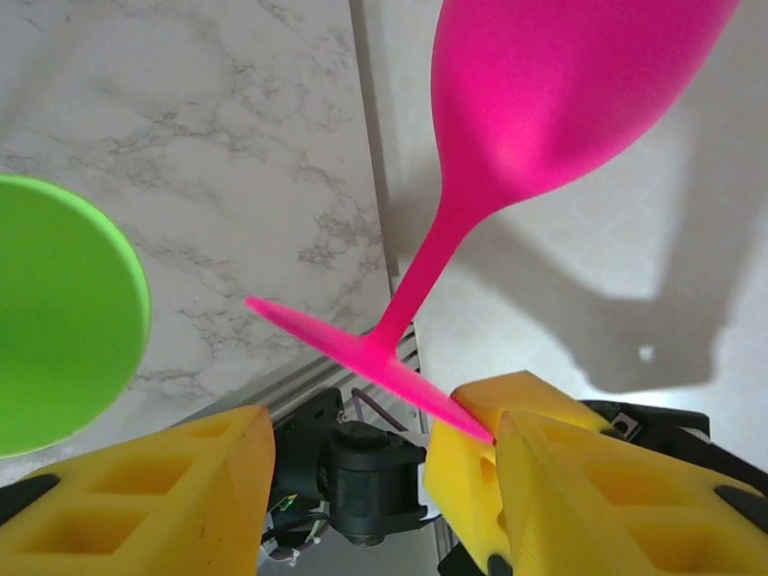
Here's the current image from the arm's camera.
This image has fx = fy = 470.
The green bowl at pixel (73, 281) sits 134 millimetres from the gripper's fingertips.
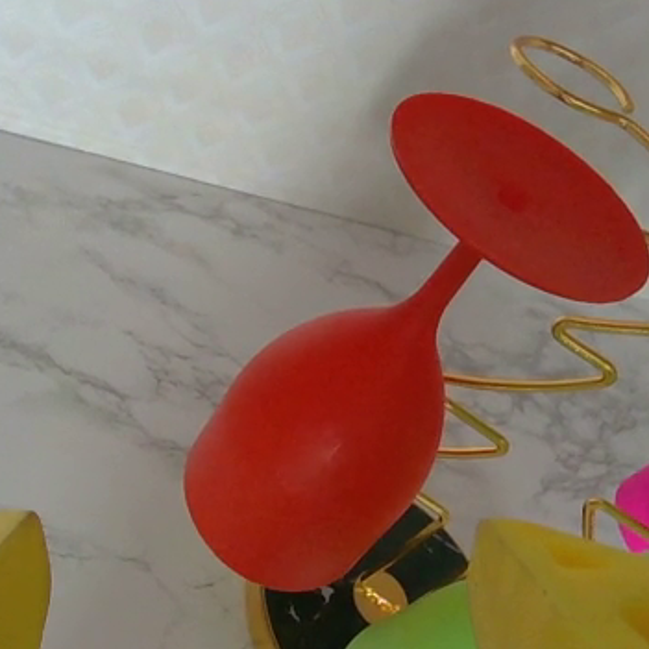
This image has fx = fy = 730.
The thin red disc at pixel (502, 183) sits 132 millimetres from the gripper's fingertips.
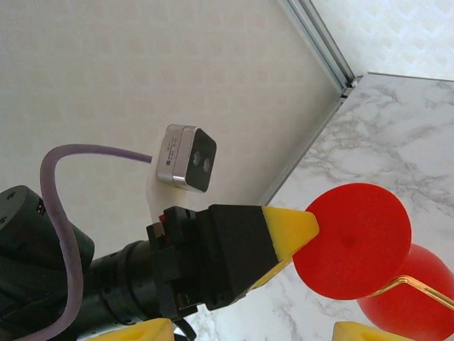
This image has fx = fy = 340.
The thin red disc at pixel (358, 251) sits 122 millimetres from the gripper's fingertips.
